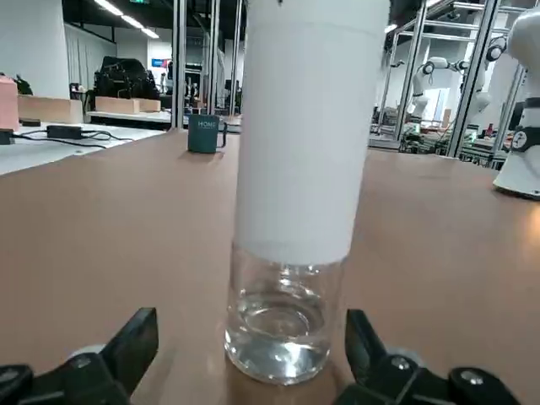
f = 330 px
1. Distance of pixel [122, 340] from camera < 50 mm?
(A) No
(B) Yes
(A) No
2. Checking: how far is pixel [77, 252] from my camera right now?
(A) 504 mm
(B) 280 mm
(C) 155 mm
(D) 907 mm
(B) 280 mm
3. Depth to pixel [94, 103], please.
(A) 8184 mm
(B) 4200 mm
(C) 2155 mm
(D) 15950 mm
(C) 2155 mm
4. Need the farther of pixel [460, 231] and pixel [29, 166] from the camera.
(A) pixel [29, 166]
(B) pixel [460, 231]
(A) pixel [29, 166]
5. What is the distance between the camera and pixel [294, 120]?
(A) 260 mm
(B) 544 mm
(C) 59 mm
(D) 124 mm
(D) 124 mm
